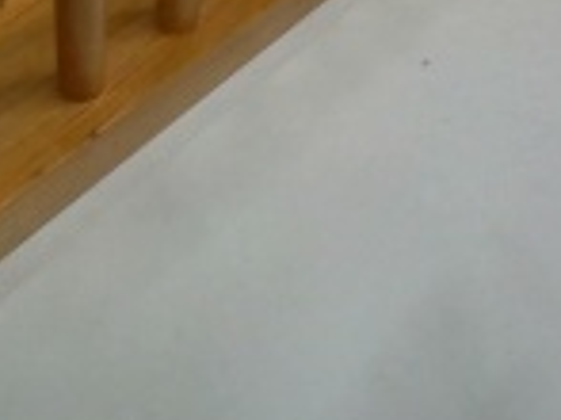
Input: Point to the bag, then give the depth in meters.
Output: I can't find the bag in this picture.
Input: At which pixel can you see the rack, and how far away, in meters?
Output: 13,43, 0.172 m
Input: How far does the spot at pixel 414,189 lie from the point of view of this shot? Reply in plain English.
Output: Roughly 0.183 m from the viewpoint.
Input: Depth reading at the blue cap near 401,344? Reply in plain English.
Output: I don't see any blue cap in this image.
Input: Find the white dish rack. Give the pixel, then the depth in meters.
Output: I can't spot any white dish rack.
